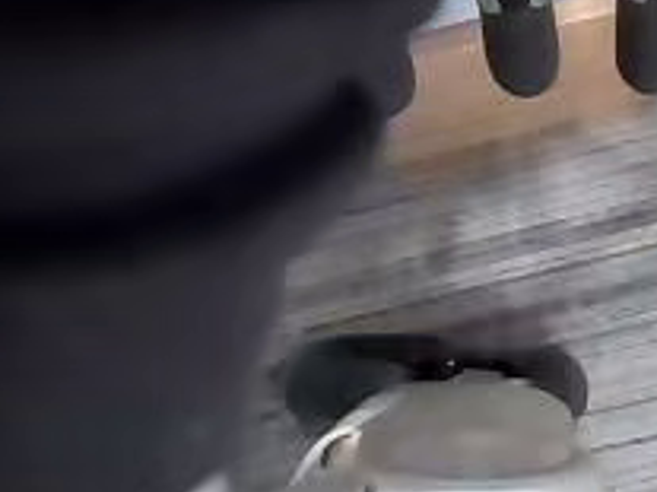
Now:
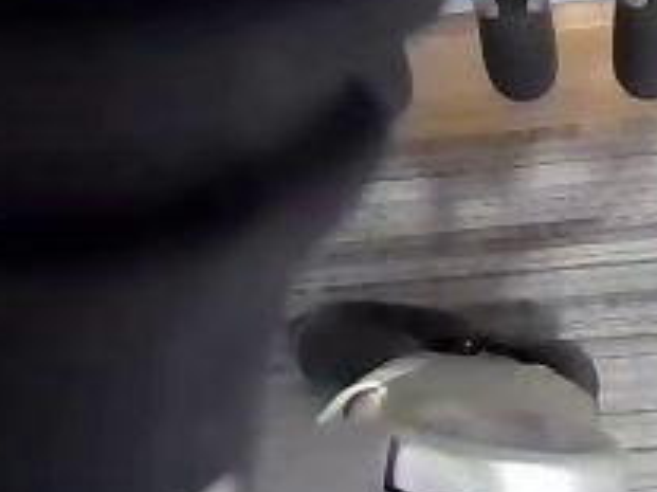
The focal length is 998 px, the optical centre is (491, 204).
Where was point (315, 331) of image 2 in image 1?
[300, 372]
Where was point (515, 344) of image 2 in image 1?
[498, 357]
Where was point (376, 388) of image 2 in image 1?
[350, 434]
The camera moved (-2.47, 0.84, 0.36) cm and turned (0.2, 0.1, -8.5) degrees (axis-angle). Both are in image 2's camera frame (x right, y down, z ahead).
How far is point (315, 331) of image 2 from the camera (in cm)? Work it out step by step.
Same point in image 1: (300, 372)
Lens distortion: small
Corrected for the turn = (300, 372) rotated by (-0.2, -0.1, 8.5) degrees = (275, 345)
Parallax in x = 275 - 315 = -40 px
Pixels from centre = 275 - 491 = -216 px
Depth = (focal length * move right - pixels from centre * move ahead) / parallax = (998 * (-2.47) - (-216) * 0.36) / (-40) = (-2465.06 - (-77.76)) / (-40) = -2387.3 / (-40) = 59.7 cm
